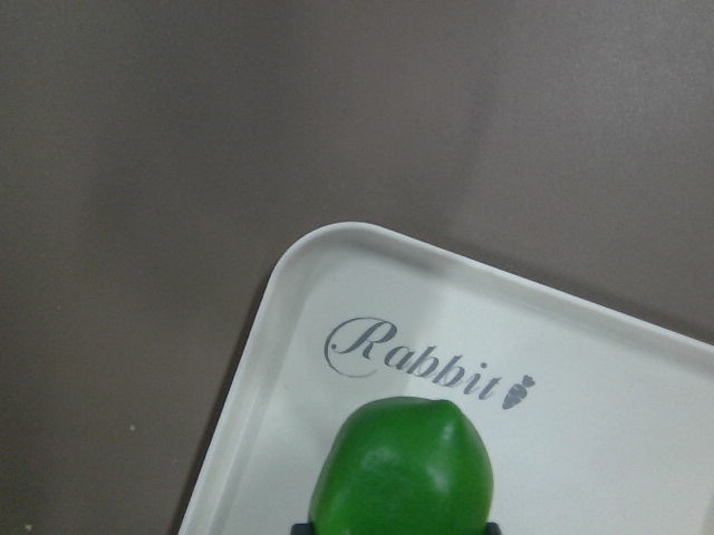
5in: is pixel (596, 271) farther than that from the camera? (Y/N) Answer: Y
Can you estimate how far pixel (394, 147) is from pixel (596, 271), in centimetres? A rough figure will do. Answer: approx 10cm
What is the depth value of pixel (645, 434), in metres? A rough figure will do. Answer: It's roughly 0.22m from the lens.
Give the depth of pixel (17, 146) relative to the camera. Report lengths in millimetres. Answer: I'd estimate 217mm.
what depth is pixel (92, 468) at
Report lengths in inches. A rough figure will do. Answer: I'd estimate 9in.
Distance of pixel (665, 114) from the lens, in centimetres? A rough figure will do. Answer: About 22cm from the camera.
